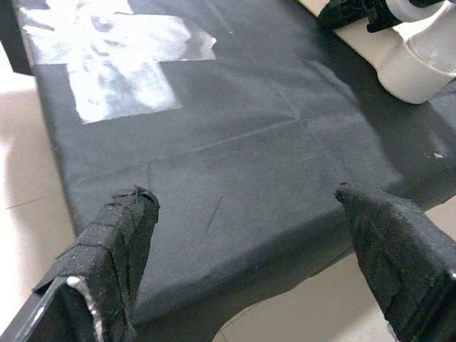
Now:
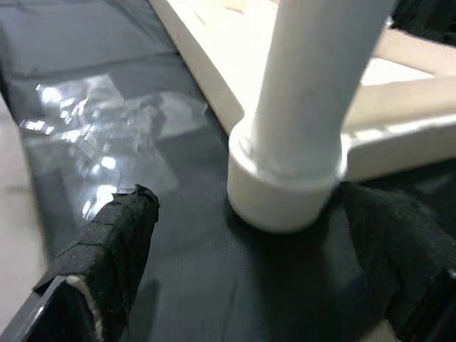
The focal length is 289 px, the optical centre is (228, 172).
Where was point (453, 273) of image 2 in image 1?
on the gripper
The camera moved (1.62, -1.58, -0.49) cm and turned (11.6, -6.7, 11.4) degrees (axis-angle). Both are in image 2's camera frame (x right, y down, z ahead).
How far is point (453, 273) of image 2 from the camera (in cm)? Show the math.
In image 1: it moves with the camera, so can't triangulate
Depth by eye ≈ 5.5 cm
